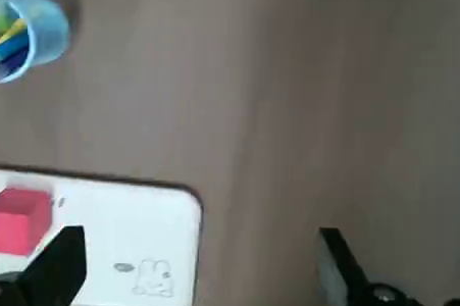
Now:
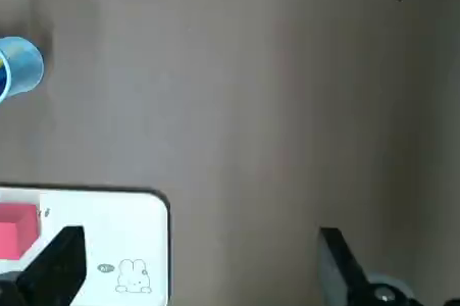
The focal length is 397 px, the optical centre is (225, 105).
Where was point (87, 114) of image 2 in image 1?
[115, 95]
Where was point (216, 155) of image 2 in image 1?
[261, 151]
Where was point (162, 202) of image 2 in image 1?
[194, 199]
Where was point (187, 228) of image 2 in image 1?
[219, 230]
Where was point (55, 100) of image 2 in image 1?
[80, 76]
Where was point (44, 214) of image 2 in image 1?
[57, 205]
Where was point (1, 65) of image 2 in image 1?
[22, 31]
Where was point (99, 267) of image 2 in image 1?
[116, 266]
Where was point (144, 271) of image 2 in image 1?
[166, 274]
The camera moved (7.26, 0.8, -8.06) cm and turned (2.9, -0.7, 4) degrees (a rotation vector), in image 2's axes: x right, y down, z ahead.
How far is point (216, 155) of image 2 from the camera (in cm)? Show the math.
Match in image 1: (261, 151)
Lens distortion: small
Corrected for the turn = (261, 151) rotated by (-2.9, 0.7, -4) degrees = (270, 169)
Disparity in x = 270 - 216 = 54 px
Pixels from centre = 270 - 225 = 45 px
Depth = (focal length × move right - pixels from centre × move ahead) / disparity = (397 × 7.26 - 45 × (-8.06)) / 54 = (2882.22 - (-362.7)) / 54 = 3244.92 / 54 = 60.1 cm
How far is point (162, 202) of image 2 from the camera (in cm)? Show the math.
Match in image 1: (194, 199)
Lens distortion: small
Corrected for the turn = (194, 199) rotated by (-2.9, 0.7, -4) degrees = (206, 222)
Disparity in x = 206 - 162 = 44 px
Pixels from centre = 206 - 225 = -19 px
Depth = (focal length × move right - pixels from centre × move ahead) / disparity = (397 × 7.26 - (-19) × (-8.06)) / 44 = (2882.22 - 153.14) / 44 = 2729.08 / 44 = 62.0 cm
